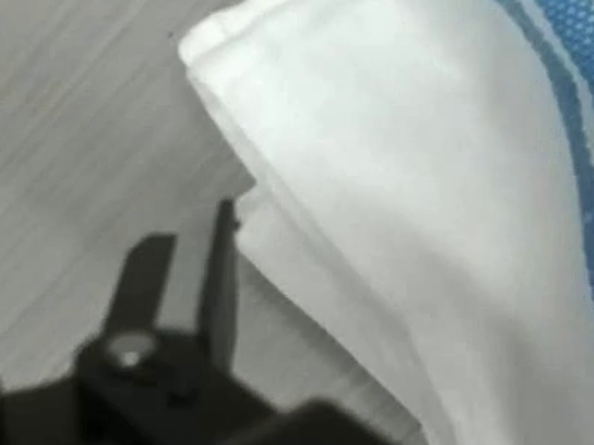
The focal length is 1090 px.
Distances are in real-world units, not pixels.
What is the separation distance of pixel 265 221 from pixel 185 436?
160 millimetres

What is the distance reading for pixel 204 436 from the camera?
10.4 cm

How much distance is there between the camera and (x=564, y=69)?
7.58 inches

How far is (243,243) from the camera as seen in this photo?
10.56 inches

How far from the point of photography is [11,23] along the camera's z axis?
0.254m

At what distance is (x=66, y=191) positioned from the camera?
0.273 metres

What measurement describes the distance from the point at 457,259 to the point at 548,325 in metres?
0.022

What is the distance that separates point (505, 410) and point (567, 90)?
0.067 metres

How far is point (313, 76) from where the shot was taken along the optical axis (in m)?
0.214

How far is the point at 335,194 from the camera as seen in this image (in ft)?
0.706

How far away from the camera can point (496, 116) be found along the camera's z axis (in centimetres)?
20.6

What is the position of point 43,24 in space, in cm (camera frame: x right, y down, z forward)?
(-5.9, -4.6, 25.4)

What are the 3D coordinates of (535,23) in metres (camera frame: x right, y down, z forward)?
(0.042, -0.035, 0.190)

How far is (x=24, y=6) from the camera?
252mm

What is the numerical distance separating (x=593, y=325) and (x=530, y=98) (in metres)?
0.046

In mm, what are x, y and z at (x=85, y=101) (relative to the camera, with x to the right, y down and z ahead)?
(-51, -29, 262)

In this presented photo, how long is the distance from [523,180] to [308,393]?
108 millimetres
